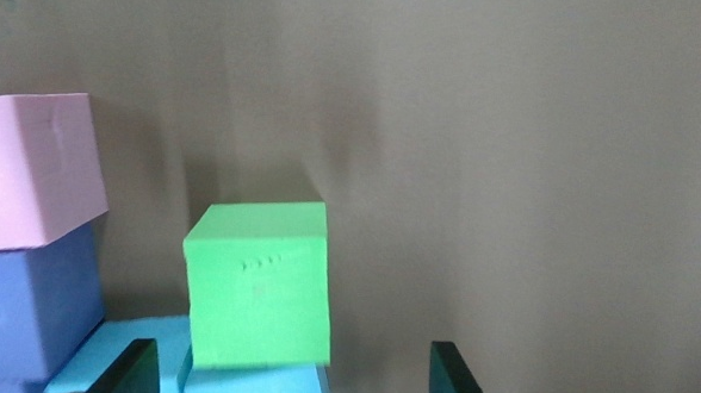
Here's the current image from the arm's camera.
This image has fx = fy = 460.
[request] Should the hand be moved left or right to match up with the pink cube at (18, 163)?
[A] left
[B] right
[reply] A
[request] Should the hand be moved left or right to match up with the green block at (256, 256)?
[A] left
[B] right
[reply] A
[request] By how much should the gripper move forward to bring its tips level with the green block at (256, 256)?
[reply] 15 millimetres
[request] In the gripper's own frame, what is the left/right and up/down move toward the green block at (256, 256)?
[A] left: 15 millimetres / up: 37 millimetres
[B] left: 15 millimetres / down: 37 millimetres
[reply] A
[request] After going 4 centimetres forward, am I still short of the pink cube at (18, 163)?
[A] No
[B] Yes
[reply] A
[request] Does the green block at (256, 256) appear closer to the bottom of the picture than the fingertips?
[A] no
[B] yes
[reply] A
